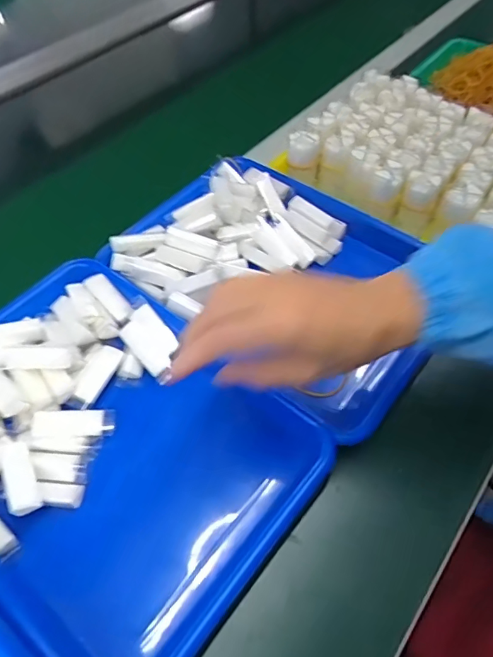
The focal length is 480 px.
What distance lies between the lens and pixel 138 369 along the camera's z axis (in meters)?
0.436

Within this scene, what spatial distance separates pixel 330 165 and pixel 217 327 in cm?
34.1

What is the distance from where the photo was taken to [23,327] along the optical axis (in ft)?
1.477

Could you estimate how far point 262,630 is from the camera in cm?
35.9

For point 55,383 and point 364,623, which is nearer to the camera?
point 364,623

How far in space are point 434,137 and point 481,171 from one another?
2.91 inches

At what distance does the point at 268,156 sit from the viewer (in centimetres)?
67.1

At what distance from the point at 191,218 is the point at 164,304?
0.113 meters

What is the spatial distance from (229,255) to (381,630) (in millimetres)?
356

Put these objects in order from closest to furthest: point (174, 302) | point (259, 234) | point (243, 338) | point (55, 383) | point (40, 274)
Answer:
point (243, 338) → point (55, 383) → point (174, 302) → point (259, 234) → point (40, 274)

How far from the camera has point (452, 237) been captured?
32.8 cm

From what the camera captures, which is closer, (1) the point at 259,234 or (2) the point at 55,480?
(2) the point at 55,480

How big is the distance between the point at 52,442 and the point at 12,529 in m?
0.068

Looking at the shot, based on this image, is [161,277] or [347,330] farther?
[161,277]

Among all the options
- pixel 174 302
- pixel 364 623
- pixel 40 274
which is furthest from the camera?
pixel 40 274

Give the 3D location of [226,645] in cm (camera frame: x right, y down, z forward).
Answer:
(-1.5, 23.4, 35.3)

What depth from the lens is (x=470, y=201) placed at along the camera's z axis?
1.602ft

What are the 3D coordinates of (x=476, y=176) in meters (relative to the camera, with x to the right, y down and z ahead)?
(0.246, -0.163, 0.511)

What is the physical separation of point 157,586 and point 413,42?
949mm

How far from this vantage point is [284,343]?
299 millimetres

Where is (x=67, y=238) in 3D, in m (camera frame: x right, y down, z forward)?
(-0.346, -0.175, 0.927)

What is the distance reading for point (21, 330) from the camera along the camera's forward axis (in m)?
0.449

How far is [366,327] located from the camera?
306 mm
